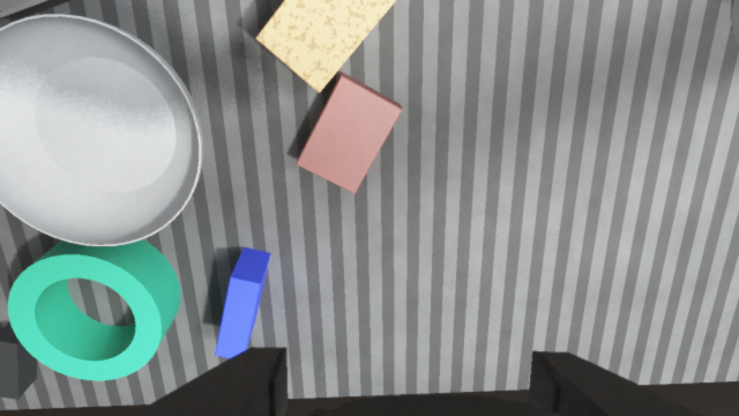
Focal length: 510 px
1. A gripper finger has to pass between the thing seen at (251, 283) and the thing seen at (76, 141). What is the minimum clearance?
5.8 cm.
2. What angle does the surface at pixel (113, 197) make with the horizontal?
28°.
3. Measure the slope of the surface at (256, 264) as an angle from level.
90°.
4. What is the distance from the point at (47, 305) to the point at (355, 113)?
29.1 cm.
